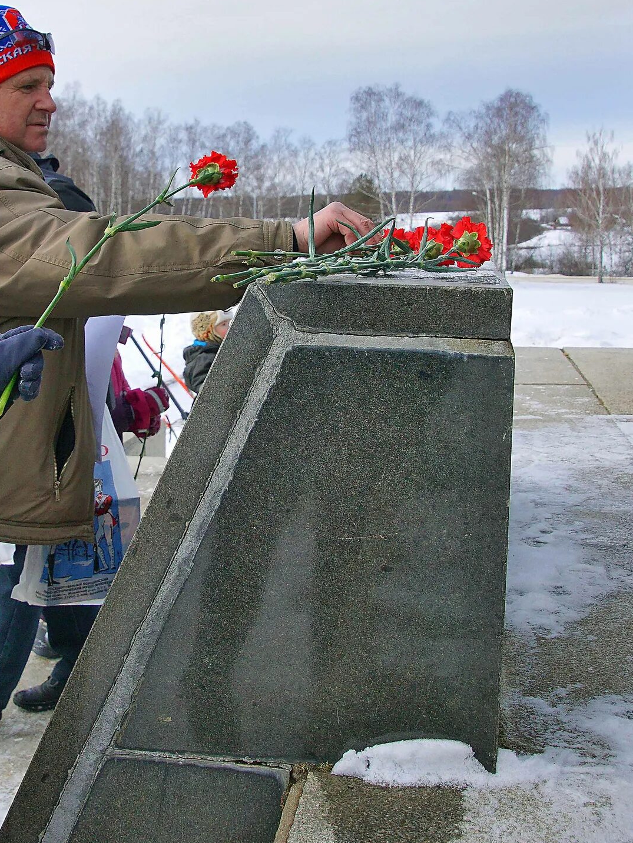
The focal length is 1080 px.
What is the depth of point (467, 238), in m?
2.477
